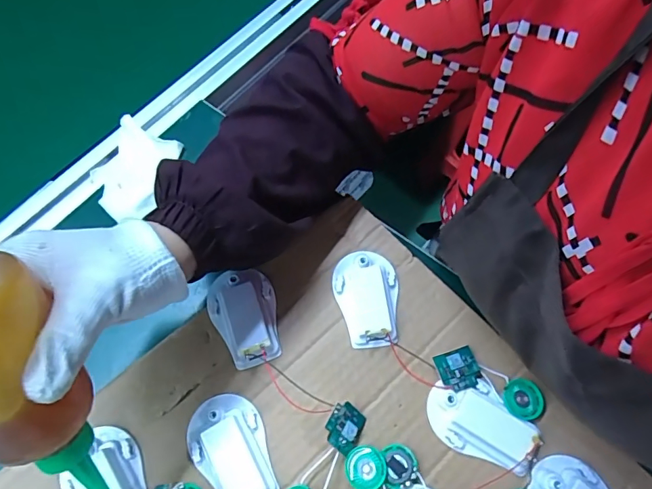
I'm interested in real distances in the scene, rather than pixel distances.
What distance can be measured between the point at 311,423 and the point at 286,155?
19.9cm

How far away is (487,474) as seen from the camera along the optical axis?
31.1 cm

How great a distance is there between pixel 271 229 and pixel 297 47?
0.511ft

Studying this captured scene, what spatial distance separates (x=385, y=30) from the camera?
29.5 centimetres

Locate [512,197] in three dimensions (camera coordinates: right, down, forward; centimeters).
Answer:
(10.9, -2.8, 25.6)

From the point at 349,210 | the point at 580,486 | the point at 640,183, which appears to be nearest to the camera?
the point at 640,183

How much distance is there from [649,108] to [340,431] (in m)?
0.26

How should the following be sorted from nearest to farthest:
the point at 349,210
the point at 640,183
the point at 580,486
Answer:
the point at 640,183
the point at 580,486
the point at 349,210

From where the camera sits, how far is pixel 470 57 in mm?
274

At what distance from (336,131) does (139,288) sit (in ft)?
0.59

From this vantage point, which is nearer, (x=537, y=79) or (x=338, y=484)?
(x=537, y=79)

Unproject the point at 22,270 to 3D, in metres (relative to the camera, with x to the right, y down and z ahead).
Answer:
(-0.146, 0.012, 0.208)

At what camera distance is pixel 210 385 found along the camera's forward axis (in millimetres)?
336

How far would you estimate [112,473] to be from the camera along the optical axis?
0.982 feet

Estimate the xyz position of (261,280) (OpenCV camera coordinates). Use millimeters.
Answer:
(-53, 29, 359)

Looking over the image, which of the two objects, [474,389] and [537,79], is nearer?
[537,79]

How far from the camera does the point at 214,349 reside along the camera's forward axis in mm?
345

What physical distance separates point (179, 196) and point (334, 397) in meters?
0.19

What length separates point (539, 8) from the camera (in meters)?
0.22

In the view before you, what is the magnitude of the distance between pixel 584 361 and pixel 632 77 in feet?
0.46

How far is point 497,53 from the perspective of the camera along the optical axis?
0.842ft

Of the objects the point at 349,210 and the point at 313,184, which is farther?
the point at 349,210

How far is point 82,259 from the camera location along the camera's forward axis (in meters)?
0.23
